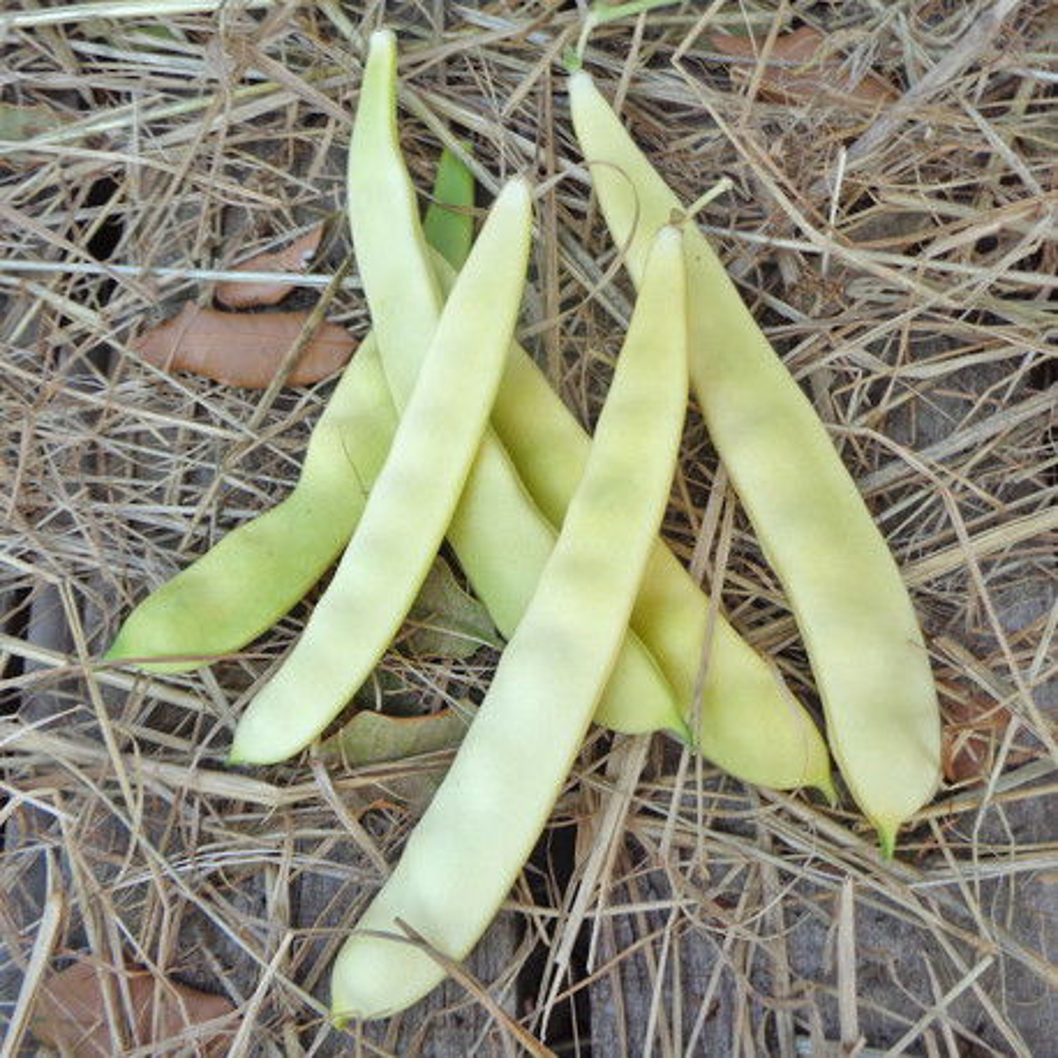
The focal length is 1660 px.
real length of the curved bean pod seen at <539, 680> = 13.4 cm
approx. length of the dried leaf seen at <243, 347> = 4.3 cm
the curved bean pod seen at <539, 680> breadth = 1.6 cm
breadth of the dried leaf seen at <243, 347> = 1.4 cm
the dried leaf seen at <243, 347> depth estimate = 32.3 cm
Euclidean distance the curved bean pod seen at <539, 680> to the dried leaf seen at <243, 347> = 9.9 cm
